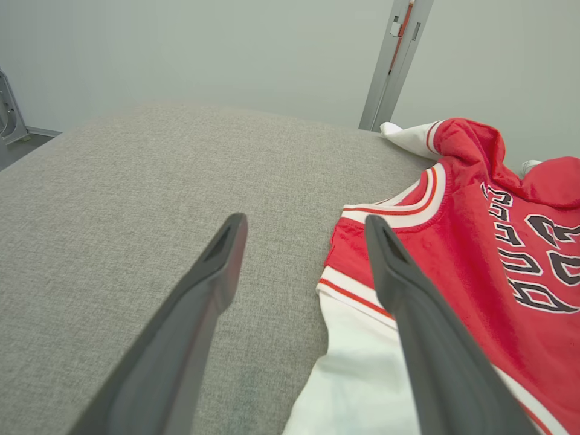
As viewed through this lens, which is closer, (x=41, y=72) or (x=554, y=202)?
(x=554, y=202)

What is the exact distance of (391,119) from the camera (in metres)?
0.73

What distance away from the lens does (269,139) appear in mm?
352

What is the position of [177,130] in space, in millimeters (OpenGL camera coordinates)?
(-133, 104, -348)

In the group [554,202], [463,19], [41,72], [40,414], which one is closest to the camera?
[40,414]

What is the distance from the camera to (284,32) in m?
0.63

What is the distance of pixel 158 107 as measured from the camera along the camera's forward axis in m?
0.40

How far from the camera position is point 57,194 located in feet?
0.80

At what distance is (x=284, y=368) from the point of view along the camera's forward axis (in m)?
0.17

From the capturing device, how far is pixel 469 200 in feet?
0.79

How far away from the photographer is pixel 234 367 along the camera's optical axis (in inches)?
6.40

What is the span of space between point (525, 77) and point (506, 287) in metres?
0.69

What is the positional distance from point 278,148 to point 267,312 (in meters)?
0.21

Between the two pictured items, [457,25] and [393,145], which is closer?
[393,145]

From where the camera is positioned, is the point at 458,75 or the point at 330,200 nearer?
the point at 330,200

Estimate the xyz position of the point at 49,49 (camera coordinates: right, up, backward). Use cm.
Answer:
(-60.5, 42.4, -71.0)

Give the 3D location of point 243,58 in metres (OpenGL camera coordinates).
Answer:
(-0.110, 0.373, -0.678)

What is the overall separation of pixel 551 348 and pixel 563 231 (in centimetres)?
15.6

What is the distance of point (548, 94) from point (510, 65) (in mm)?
124

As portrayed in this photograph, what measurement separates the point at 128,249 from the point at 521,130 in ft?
2.89

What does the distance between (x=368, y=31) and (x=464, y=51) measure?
0.703 ft

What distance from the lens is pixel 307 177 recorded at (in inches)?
11.64

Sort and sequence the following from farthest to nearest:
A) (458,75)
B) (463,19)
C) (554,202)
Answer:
(458,75), (463,19), (554,202)
